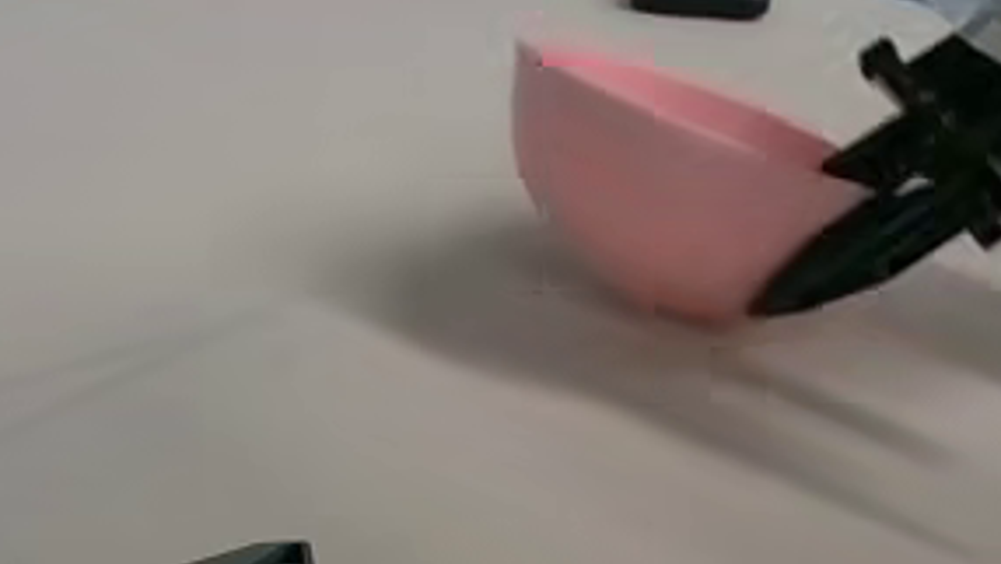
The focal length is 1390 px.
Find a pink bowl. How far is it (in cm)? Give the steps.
Position in the image: (736, 204)
Edges: (515, 135), (799, 245)
Size in the image = √((799 − 515)² + (245 − 135)²) = 305 px
Physical size ≈ 9.4 cm
Depth = focal length × physical size ÷ size in the image = 1390 × 9.4 ÷ 305 = 42.8 cm
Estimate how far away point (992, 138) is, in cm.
38.7
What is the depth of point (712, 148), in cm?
39.1
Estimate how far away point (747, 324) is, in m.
0.442
